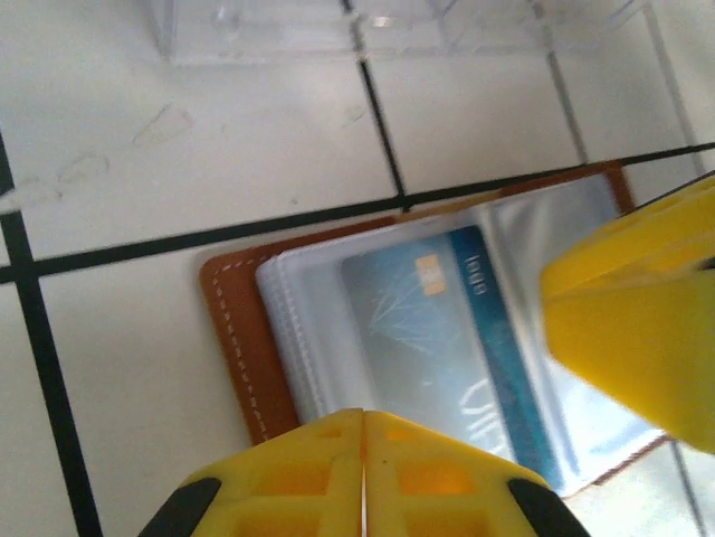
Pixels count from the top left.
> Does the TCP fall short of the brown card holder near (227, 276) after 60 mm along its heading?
no
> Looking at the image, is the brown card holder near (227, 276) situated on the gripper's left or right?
left
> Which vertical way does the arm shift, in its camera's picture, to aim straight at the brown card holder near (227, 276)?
up
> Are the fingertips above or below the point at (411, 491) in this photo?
above
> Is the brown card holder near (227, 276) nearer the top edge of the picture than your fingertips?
yes
